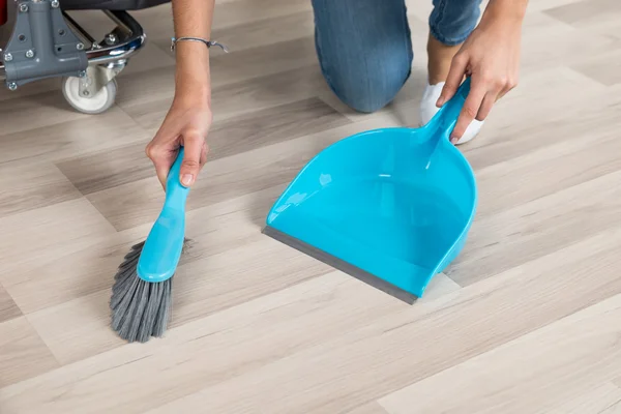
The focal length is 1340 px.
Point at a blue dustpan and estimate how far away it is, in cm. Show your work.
Position in the image: (383, 205)
Edge pixels: (279, 240), (470, 170)
Apparent size = √((470 − 279)² + (240 − 170)²) = 203 px
True size ≈ 26.3 cm
Depth = focal length × true size / apparent size = 1340 × 26.3 / 203 = 173.6 cm
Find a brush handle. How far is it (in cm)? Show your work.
Position in the image: (166, 231)
Edge pixels: (153, 282), (182, 147)
Apparent size = √((182 − 153)² + (282 − 147)²) = 138 px
True size ≈ 15.7 cm
Depth = focal length × true size / apparent size = 1340 × 15.7 / 138 = 152.4 cm
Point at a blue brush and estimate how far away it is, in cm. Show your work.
Position in the image: (151, 269)
Edge pixels: (128, 339), (182, 147)
Apparent size = √((182 − 128)² + (339 − 147)²) = 199 px
True size ≈ 23.1 cm
Depth = focal length × true size / apparent size = 1340 × 23.1 / 199 = 155.5 cm
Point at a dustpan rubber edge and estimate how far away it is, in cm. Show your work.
Position in the image: (339, 265)
Edge pixels: (263, 228), (414, 300)
Apparent size = √((414 − 263)² + (300 − 228)²) = 167 px
True size ≈ 21.0 cm
Depth = focal length × true size / apparent size = 1340 × 21.0 / 167 = 168.5 cm
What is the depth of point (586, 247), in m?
1.741
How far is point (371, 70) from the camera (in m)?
2.015
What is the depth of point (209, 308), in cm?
160.8
